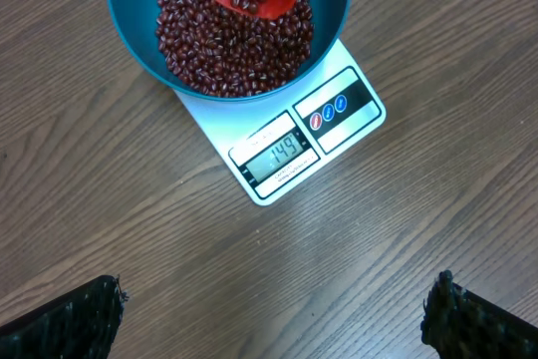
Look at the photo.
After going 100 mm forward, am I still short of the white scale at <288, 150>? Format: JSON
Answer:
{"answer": true}
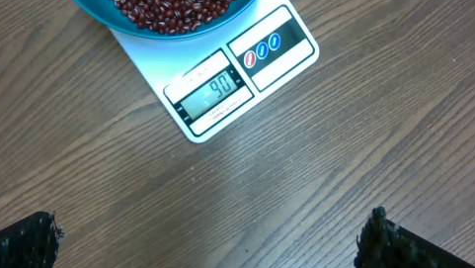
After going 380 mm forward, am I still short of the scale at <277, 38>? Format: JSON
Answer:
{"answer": false}
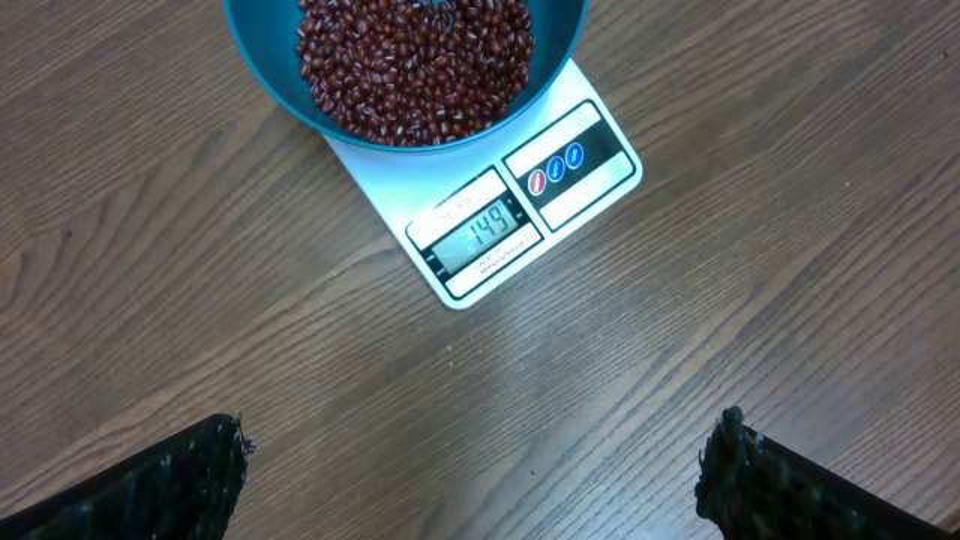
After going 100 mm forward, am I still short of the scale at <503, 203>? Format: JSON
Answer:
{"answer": true}
